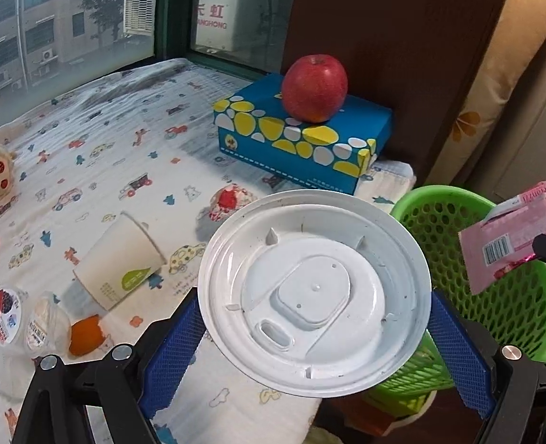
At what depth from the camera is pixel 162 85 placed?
24.21 inches

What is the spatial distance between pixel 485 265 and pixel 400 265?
0.17 metres

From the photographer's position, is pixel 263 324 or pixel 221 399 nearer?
pixel 263 324

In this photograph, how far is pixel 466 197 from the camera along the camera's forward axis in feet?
1.12

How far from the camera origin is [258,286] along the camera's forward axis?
113 mm

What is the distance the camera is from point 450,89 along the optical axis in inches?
13.17

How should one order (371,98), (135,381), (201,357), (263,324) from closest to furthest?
(135,381)
(263,324)
(201,357)
(371,98)

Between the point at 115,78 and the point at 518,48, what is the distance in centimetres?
97.7

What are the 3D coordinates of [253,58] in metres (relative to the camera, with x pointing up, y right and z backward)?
(0.623, -0.094, -1.005)

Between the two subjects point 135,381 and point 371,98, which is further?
point 371,98

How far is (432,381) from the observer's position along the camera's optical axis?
267 millimetres

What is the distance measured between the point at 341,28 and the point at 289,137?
0.21 m

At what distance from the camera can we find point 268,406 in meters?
0.21

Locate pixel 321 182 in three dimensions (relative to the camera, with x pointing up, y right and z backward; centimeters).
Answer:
(5.2, 6.4, -37.9)

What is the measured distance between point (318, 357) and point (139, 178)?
381 millimetres

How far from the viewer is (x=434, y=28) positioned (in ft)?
0.97

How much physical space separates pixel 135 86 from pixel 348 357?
71.8 cm

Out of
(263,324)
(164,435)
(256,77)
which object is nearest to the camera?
(263,324)

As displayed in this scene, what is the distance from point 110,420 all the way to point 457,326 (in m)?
0.10

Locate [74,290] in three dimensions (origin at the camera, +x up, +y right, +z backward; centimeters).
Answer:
(-7.7, -22.7, -26.9)

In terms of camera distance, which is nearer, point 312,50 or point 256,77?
point 312,50

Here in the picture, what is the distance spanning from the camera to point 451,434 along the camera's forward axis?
57.0 cm

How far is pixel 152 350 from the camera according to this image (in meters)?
0.08
